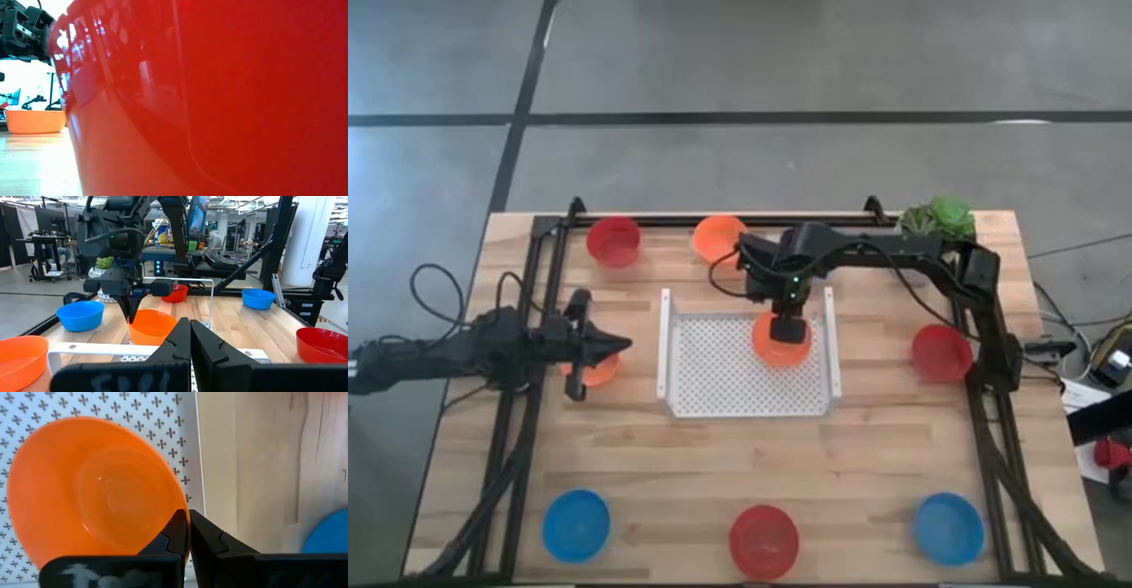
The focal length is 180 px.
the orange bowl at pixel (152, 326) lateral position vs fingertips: 6.7 centimetres left
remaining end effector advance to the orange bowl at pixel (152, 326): 28.0 centimetres
